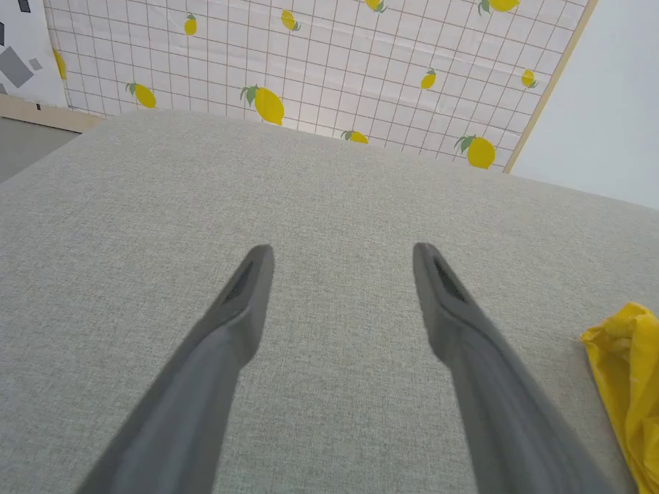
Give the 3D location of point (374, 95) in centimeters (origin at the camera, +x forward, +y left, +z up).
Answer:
(89.7, -11.6, 38.9)

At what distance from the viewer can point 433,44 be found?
809 millimetres

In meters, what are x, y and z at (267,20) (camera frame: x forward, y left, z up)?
(0.806, 0.146, 0.534)

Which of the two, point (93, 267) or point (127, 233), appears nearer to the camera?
point (93, 267)

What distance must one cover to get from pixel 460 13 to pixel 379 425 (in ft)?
2.906

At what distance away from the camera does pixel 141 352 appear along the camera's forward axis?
7.81 inches

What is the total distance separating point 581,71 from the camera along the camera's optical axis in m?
0.967

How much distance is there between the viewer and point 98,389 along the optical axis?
0.181 metres

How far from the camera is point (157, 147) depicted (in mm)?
367

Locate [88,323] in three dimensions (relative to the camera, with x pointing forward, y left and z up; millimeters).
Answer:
(205, 140, -45)

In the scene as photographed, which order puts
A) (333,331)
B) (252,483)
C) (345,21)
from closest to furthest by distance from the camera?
(252,483)
(333,331)
(345,21)

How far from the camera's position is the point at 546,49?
0.795 meters

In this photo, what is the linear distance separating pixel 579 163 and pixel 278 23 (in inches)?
40.43

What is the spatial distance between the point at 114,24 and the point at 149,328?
0.969 m

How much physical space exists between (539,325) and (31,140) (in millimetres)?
1309

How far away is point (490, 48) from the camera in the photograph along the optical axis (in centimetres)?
80.4

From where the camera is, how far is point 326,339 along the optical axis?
221mm

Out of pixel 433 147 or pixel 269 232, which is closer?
pixel 269 232

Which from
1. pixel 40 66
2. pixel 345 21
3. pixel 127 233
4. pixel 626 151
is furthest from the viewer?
pixel 626 151

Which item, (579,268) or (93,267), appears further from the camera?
(579,268)

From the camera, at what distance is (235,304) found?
8.7 cm

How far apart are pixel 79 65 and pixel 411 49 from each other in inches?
34.25
